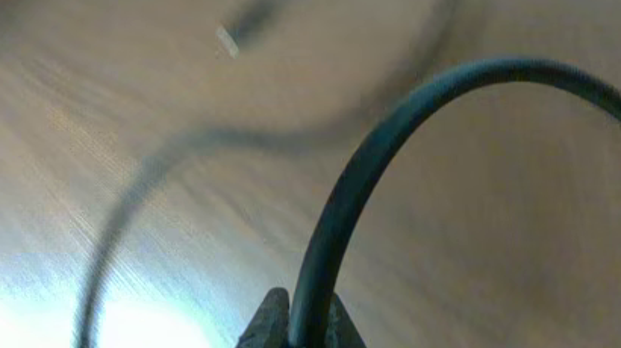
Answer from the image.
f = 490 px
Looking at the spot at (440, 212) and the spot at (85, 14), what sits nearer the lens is the spot at (440, 212).
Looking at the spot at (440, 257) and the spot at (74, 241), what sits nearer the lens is the spot at (440, 257).
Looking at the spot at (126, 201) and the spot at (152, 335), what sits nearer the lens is the spot at (152, 335).
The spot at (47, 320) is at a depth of 32.7cm.
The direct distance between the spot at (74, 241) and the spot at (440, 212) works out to 25.8cm.
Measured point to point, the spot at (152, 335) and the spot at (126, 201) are 9.7cm apart.
